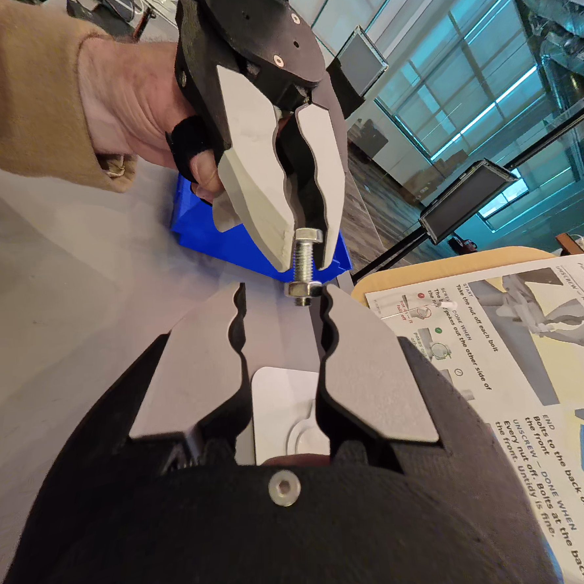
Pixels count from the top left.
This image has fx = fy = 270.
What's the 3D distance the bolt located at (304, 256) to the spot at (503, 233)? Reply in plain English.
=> Just about 644.2 centimetres.
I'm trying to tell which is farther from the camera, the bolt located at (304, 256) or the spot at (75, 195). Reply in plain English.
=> It would be the spot at (75, 195).
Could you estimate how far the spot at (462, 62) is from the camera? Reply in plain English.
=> Estimated at 464.9 centimetres.
